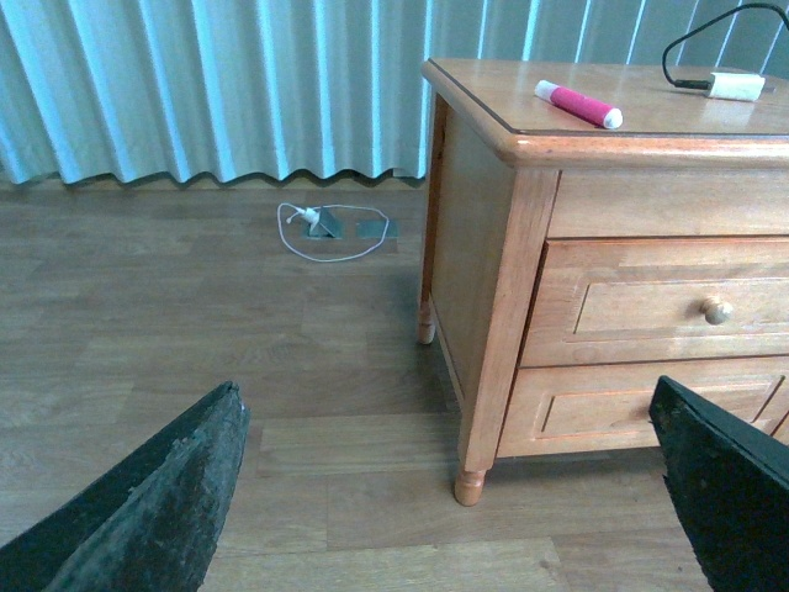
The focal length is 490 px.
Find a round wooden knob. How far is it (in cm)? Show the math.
Location: (716, 308)
Opposite edges: (703, 304), (729, 319)
Apparent span = √((729 - 703)² + (319 - 304)²) = 30 px
True span ≈ 3.0 cm
Distance = focal length × true span / apparent span = 490 × 3.0 / 30 = 49.0 cm
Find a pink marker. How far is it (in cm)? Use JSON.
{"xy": [576, 104], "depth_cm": 42.0}
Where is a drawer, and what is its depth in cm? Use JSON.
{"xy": [618, 301], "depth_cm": 48.3}
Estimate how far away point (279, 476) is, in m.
0.710
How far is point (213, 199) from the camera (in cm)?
151.9
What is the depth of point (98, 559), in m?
0.062
